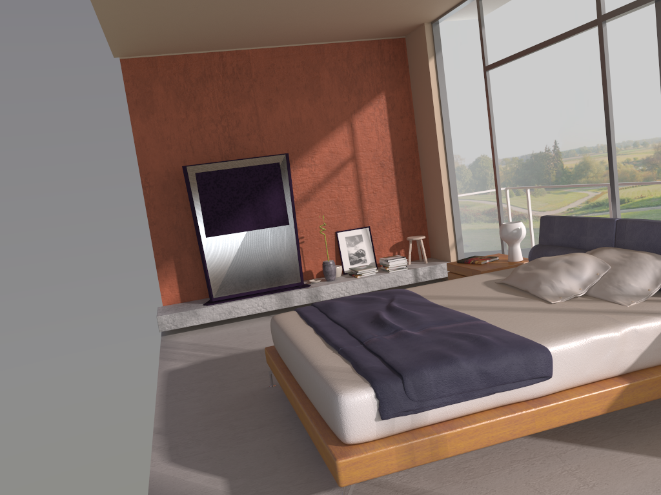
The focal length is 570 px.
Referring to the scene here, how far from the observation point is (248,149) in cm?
691

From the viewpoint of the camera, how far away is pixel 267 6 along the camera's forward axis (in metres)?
5.36

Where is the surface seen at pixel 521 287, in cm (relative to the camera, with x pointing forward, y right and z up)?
(383, 128, -27)

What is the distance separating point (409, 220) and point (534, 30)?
686 inches

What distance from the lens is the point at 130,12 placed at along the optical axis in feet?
16.4

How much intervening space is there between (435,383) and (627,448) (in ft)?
3.52

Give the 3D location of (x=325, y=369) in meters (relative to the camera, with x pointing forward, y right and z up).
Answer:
(2.84, -0.03, -0.61)

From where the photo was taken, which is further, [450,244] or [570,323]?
[450,244]

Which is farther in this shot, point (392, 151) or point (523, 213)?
point (523, 213)

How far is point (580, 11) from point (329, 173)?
59.6ft

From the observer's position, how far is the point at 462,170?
23550 mm

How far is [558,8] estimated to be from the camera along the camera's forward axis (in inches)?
833

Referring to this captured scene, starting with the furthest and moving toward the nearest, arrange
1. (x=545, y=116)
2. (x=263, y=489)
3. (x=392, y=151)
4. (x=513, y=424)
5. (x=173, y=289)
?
1. (x=545, y=116)
2. (x=392, y=151)
3. (x=173, y=289)
4. (x=263, y=489)
5. (x=513, y=424)

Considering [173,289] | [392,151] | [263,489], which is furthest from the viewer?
[392,151]

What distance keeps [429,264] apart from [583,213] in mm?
17141

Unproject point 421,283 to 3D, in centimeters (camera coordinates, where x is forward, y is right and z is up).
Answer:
(742, 117, -46)

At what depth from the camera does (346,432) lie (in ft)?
8.26

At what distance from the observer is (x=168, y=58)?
6586 millimetres

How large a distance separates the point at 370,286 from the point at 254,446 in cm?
367

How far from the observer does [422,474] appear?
281 centimetres

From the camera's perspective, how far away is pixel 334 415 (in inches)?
101

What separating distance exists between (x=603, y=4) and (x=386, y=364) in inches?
131

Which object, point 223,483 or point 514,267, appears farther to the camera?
point 514,267
